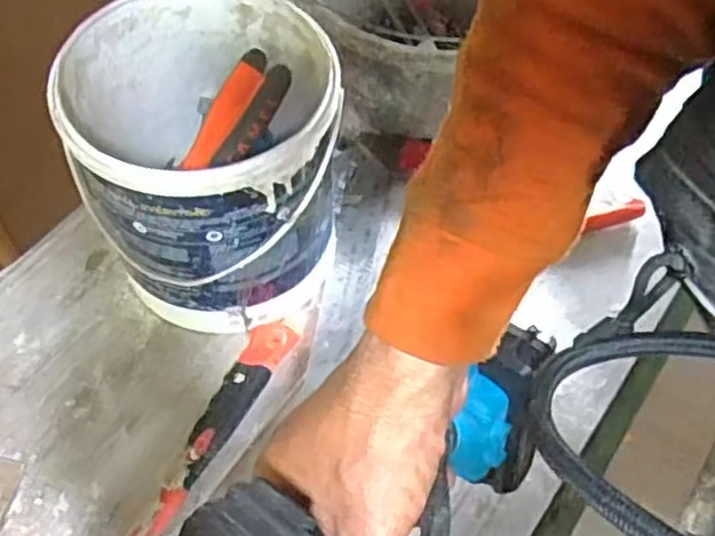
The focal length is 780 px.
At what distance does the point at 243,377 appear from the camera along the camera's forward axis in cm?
55.9

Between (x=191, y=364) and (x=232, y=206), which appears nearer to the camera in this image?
(x=232, y=206)

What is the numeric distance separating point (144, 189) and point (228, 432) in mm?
184

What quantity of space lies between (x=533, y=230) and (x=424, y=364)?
0.214 ft

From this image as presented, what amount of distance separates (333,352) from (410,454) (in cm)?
29.1

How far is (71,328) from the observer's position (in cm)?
60.7

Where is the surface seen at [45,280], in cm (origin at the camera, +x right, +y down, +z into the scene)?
(-25.4, 1.0, 62.8)

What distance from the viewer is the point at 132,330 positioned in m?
0.60

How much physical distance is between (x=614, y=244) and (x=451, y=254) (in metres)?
0.42

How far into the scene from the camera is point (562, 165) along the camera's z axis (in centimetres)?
28.4

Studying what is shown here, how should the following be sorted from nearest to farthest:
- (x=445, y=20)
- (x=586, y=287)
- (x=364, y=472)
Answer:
(x=364, y=472), (x=586, y=287), (x=445, y=20)

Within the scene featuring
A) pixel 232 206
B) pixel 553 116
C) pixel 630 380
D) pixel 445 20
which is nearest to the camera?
pixel 553 116

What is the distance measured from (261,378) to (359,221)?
0.576 ft

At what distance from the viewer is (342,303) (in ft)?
2.02

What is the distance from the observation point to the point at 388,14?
715 mm

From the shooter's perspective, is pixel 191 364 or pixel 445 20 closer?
pixel 191 364

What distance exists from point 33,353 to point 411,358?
1.304 ft

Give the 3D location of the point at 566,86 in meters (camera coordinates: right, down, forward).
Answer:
(0.073, -0.063, 0.273)

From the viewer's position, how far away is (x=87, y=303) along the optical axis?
61.9 cm

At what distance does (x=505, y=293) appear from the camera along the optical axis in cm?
30.1

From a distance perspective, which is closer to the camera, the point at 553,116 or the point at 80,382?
the point at 553,116

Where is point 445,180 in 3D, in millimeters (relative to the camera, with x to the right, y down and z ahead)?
(34, -34, 300)

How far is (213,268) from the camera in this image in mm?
526
